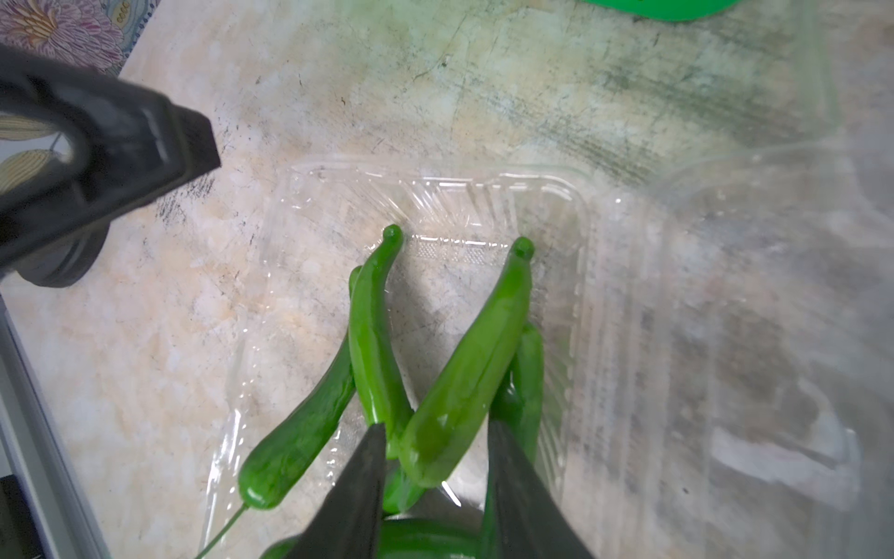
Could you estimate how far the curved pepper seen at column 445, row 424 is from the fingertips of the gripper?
Approximately 0.8 centimetres.
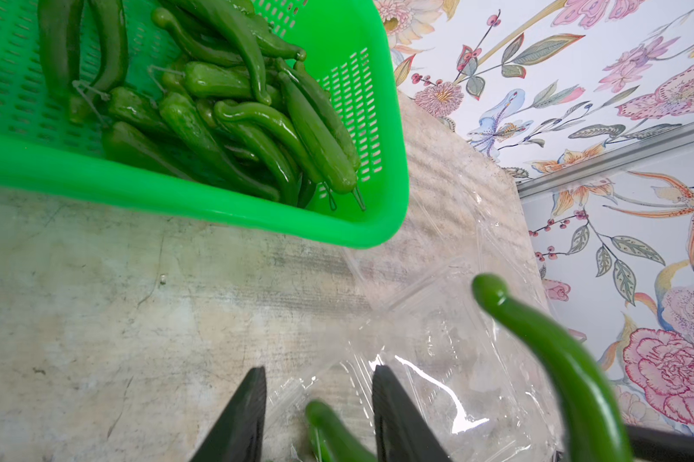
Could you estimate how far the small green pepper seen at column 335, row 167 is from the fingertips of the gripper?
Approximately 13.3 centimetres.
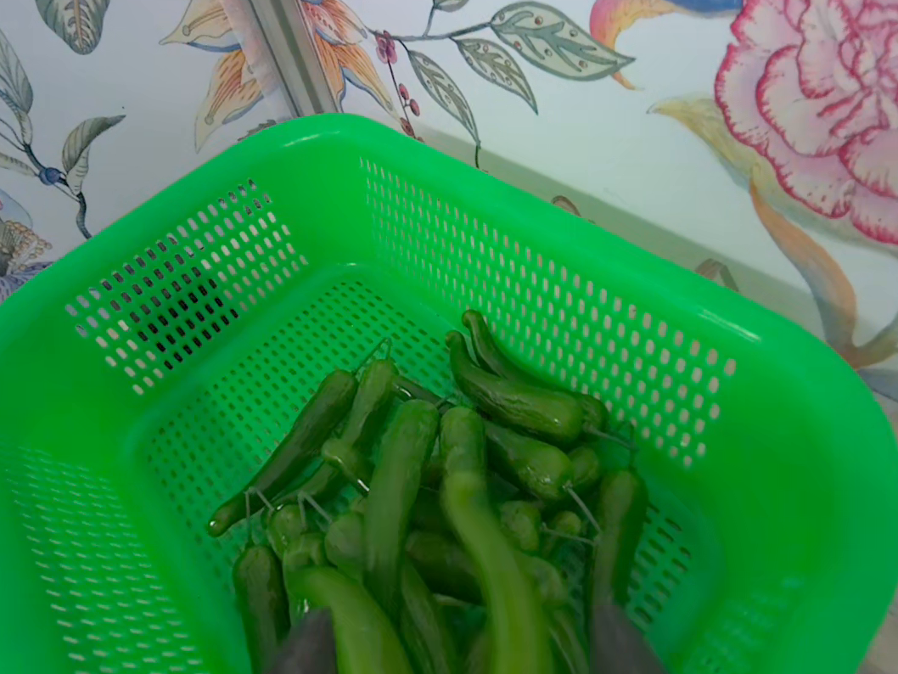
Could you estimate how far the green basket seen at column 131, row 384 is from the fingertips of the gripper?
Approximately 31.8 centimetres.
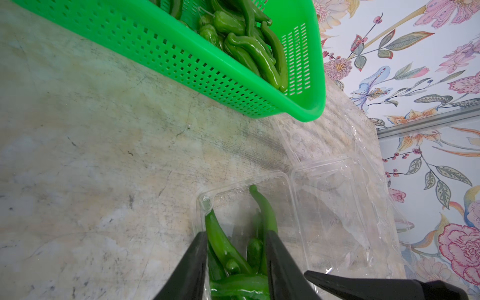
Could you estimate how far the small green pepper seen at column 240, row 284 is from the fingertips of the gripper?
Approximately 7.6 centimetres.
